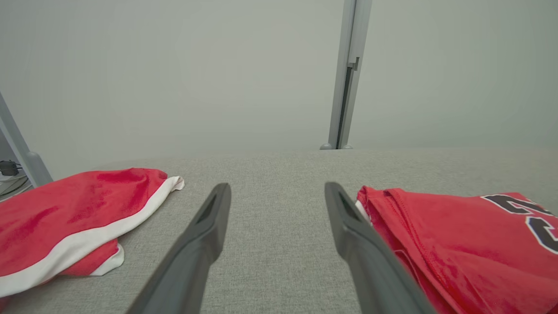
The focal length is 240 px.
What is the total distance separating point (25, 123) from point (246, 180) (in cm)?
82.6

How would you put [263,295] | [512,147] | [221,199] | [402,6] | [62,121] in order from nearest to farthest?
[221,199], [263,295], [512,147], [402,6], [62,121]

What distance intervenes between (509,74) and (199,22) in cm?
91.1

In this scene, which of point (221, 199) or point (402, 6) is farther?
point (402, 6)

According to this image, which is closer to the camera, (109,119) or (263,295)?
(263,295)

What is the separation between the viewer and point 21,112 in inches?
27.62

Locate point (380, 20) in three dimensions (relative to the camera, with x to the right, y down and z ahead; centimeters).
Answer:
(26.4, -35.8, 63.1)

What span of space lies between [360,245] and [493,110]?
969 millimetres

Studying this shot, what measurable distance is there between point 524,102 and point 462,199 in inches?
31.94

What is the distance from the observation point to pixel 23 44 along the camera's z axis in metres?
0.62

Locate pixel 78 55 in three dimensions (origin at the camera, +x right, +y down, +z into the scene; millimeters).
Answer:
(-538, -273, 644)

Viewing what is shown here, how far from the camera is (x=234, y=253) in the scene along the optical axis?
0.759 ft

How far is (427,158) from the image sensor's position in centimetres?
42.4

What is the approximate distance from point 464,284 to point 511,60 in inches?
33.54

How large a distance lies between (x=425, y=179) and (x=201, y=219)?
1.184 ft

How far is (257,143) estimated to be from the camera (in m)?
0.79

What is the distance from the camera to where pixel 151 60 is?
0.66 meters

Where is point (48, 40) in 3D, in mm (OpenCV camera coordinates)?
(-603, -307, 622)

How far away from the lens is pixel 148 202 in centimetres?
29.2

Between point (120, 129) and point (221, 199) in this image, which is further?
point (120, 129)

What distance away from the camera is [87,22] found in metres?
0.61

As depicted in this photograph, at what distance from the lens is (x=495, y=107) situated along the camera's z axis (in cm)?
74.3

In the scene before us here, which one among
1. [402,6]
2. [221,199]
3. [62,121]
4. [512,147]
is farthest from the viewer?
[62,121]
